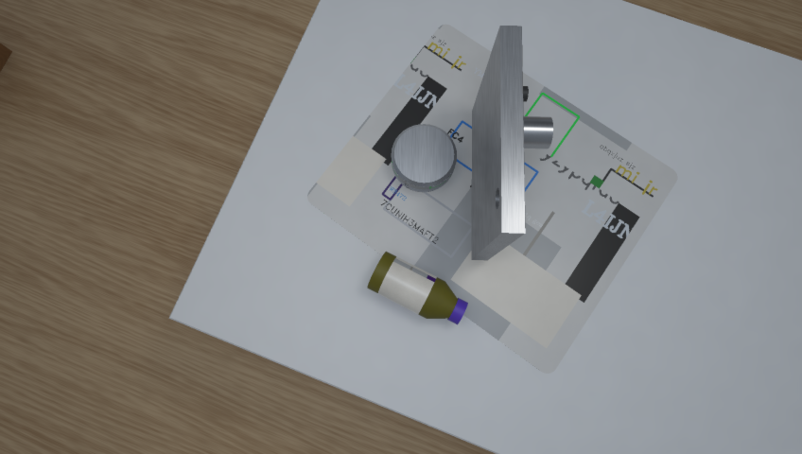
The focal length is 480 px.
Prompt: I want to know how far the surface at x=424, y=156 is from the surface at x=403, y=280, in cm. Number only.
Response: 16.3

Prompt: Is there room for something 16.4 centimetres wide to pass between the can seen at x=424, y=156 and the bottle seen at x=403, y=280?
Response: no

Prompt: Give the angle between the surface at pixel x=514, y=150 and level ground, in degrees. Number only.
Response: 0

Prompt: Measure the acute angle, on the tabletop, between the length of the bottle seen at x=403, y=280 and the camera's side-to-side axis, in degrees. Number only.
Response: 27

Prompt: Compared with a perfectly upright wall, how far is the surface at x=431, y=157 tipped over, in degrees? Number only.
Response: 90

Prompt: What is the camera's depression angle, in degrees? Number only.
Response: 79

